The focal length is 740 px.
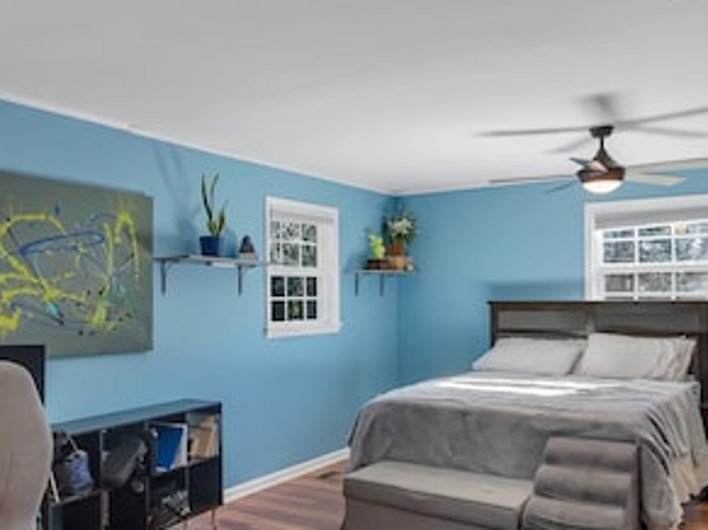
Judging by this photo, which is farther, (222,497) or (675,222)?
(675,222)

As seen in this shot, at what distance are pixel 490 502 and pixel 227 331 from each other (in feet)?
6.98

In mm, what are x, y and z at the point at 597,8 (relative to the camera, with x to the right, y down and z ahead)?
(828, -874, 2711)

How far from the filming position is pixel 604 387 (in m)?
4.54

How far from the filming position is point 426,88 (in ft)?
11.9

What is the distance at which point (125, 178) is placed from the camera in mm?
4075

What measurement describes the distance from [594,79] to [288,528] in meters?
2.85

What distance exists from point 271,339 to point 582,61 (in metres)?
2.81

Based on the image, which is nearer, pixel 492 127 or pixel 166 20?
pixel 166 20

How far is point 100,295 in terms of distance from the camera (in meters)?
3.83

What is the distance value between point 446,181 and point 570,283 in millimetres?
1284

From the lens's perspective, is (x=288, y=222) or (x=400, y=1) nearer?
(x=400, y=1)

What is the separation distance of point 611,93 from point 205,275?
2502mm

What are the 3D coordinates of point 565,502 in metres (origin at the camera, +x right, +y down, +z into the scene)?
(0.90, 1.03, 3.17)

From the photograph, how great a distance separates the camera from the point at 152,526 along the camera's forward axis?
3.65 m

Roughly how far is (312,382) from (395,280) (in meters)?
1.56

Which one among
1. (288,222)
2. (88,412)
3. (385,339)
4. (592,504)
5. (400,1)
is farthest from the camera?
(385,339)

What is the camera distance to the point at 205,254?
4383mm

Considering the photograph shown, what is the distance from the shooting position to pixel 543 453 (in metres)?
3.55

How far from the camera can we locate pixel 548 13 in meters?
2.75

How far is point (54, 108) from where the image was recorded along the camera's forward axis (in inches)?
145

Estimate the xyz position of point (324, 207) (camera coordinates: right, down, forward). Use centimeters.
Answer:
(-25, -43, 584)

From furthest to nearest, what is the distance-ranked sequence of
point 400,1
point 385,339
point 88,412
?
point 385,339, point 88,412, point 400,1
